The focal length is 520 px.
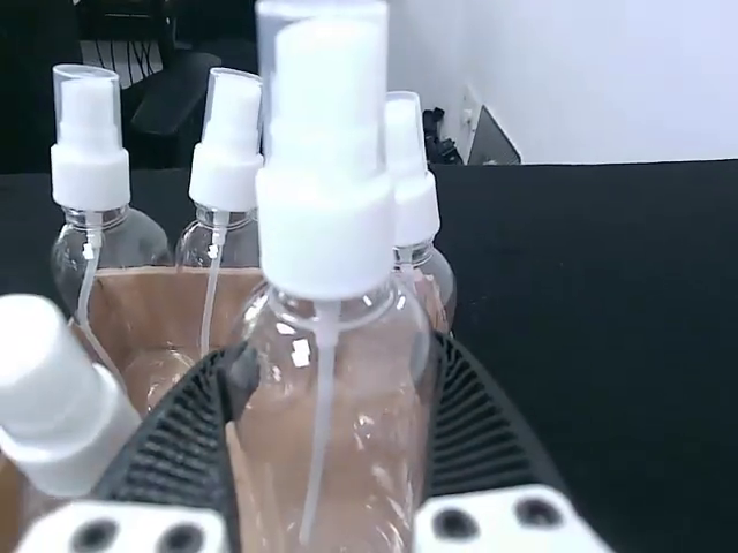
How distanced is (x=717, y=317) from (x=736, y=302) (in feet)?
0.071

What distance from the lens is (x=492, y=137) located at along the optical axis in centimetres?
122.8

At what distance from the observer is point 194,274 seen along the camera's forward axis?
205 millimetres

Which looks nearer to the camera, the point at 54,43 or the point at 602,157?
the point at 54,43

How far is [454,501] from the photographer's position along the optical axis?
0.260 feet

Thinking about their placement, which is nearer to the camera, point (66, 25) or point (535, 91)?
point (66, 25)

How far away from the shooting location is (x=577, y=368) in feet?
0.896

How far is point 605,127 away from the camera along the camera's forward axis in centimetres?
80.1

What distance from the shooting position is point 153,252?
195 millimetres

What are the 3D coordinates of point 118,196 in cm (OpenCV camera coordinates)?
(-8.1, -2.4, 17.4)

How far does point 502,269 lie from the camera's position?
13.10 inches

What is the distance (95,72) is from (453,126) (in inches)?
55.40

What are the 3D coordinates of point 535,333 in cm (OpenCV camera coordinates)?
(9.6, 3.6, 29.2)

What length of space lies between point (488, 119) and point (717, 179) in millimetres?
892

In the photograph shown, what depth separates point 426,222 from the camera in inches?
6.45

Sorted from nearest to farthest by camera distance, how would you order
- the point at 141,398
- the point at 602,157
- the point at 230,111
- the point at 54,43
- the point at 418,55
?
the point at 230,111, the point at 141,398, the point at 54,43, the point at 602,157, the point at 418,55

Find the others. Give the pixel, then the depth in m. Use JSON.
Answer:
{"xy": [91, 183], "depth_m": 0.167}

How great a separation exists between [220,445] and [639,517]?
0.195 m
